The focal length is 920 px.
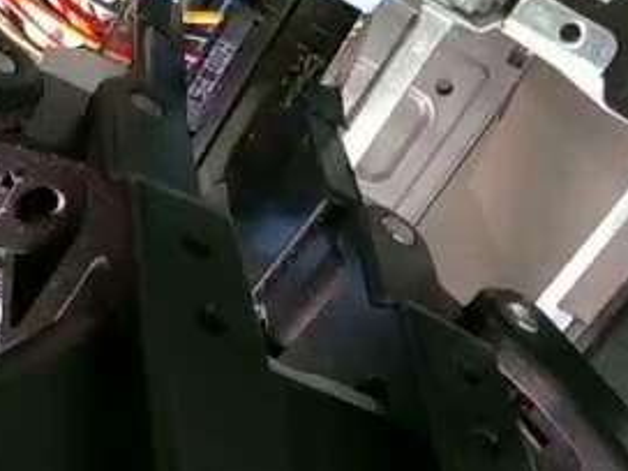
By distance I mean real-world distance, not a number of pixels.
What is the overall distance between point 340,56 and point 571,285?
5.3 cm

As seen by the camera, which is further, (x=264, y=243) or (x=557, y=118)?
(x=557, y=118)

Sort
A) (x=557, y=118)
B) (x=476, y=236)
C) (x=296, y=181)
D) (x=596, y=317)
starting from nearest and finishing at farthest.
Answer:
(x=296, y=181) < (x=596, y=317) < (x=557, y=118) < (x=476, y=236)

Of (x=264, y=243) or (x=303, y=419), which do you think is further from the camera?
(x=264, y=243)

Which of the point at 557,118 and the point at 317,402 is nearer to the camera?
the point at 317,402

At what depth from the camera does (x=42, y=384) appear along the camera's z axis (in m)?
0.07

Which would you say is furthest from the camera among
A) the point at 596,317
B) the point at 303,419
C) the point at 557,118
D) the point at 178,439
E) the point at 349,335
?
the point at 557,118

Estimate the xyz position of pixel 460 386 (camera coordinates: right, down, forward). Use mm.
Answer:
(14, 15, 96)

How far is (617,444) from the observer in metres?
0.11

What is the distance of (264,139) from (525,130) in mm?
135

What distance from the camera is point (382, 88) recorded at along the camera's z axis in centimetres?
15.8

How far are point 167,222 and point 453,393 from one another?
0.107ft

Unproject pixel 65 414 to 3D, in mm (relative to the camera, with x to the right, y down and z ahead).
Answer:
(-20, 15, 74)

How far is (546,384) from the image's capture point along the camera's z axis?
11.5 cm

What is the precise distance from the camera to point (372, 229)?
12.2 centimetres

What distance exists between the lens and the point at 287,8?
0.15 m

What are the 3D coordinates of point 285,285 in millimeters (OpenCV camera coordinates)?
(-4, 7, 129)

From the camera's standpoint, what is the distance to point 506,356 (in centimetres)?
11.8

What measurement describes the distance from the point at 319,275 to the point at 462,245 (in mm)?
155

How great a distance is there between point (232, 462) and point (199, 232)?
29mm

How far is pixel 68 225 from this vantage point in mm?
109

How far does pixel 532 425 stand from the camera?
0.378 feet
